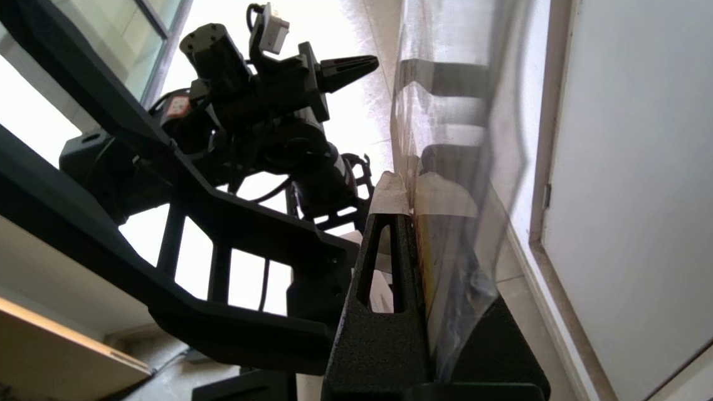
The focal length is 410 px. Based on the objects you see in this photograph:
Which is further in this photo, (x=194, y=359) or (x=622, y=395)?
(x=194, y=359)

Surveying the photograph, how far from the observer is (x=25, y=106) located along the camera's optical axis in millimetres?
1089

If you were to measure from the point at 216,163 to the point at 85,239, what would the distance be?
371mm

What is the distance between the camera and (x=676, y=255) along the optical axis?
1.830 feet

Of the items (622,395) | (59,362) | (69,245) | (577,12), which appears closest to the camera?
(69,245)

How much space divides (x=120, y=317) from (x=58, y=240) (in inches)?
61.00

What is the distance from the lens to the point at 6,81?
106.8cm

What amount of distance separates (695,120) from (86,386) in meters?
1.74

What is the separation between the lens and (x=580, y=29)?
645mm

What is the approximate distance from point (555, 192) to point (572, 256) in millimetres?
170

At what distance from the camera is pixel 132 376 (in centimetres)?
143.6

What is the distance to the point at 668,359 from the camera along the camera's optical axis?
2.145 feet

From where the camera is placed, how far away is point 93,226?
14.2 cm

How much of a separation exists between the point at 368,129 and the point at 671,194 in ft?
5.10

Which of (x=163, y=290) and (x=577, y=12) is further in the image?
(x=577, y=12)

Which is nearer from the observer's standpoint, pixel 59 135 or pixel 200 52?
pixel 200 52

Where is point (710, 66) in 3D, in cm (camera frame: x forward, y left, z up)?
(41.3, -38.1, 14.4)

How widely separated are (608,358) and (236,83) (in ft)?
3.33

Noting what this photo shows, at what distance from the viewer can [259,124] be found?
0.48 meters

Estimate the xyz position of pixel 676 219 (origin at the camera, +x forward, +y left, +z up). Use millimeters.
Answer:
(537, -446, -27)

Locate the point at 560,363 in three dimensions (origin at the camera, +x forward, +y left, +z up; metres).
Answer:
(1.205, -0.630, -0.500)

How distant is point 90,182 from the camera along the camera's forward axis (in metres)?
0.47

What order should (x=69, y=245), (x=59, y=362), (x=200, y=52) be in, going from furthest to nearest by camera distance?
(x=59, y=362)
(x=200, y=52)
(x=69, y=245)
